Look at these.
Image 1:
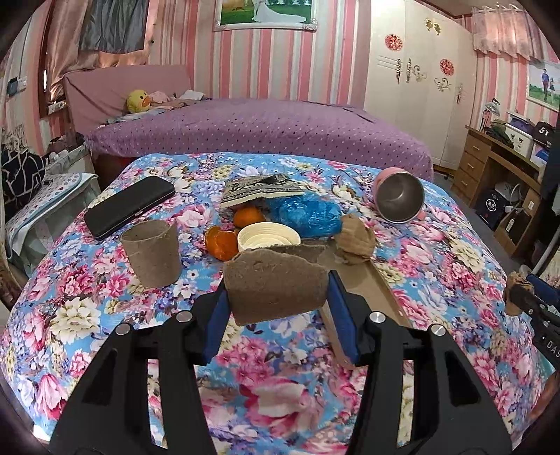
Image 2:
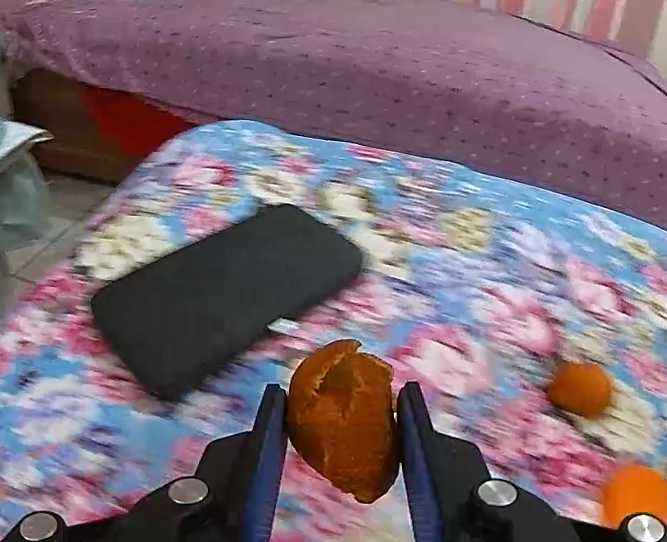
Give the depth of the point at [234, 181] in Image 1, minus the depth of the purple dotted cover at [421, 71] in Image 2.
-566 millimetres
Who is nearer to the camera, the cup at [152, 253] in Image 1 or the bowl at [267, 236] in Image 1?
the cup
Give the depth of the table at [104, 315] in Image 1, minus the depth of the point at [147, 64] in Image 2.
-834 millimetres
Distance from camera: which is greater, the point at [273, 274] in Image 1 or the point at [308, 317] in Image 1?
the point at [308, 317] in Image 1
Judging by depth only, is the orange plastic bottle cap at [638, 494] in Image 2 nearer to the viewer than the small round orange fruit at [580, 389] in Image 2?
yep
